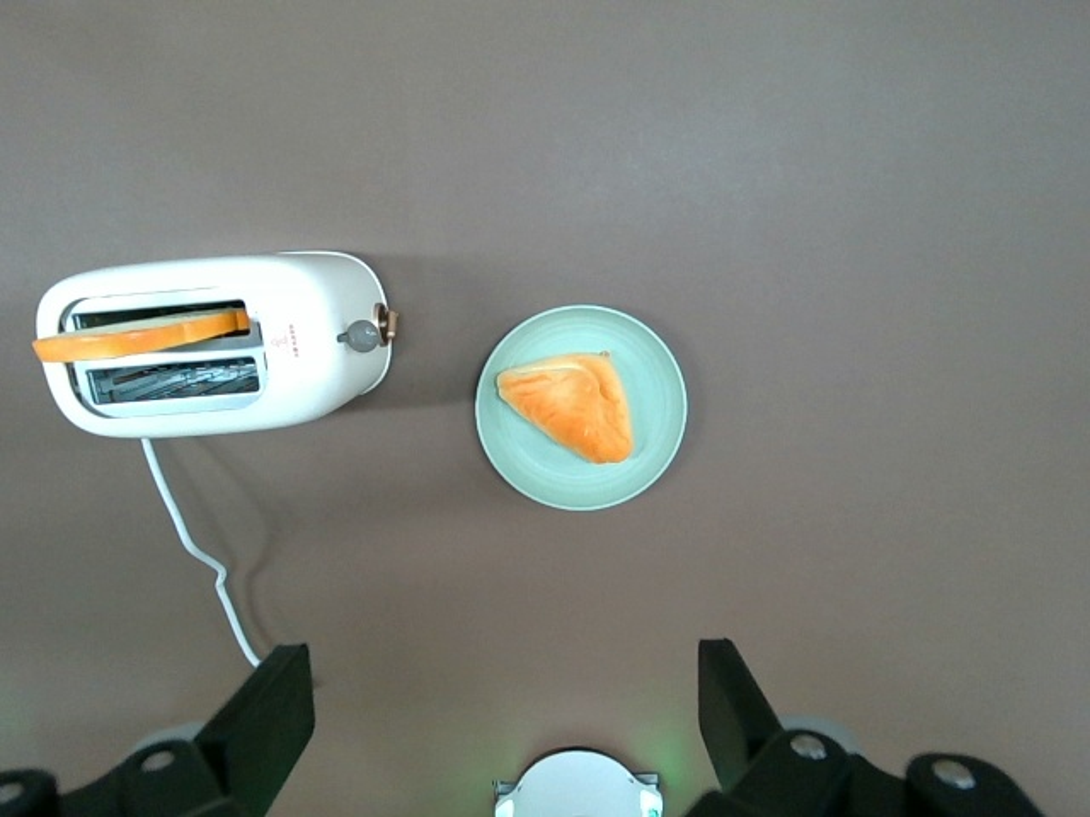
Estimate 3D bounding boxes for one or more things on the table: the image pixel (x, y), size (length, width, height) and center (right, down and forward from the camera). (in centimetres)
- mint green plate: [523, 457], [19.4, 19.2, 1.9], [3.4, 0.1, 63.0] cm

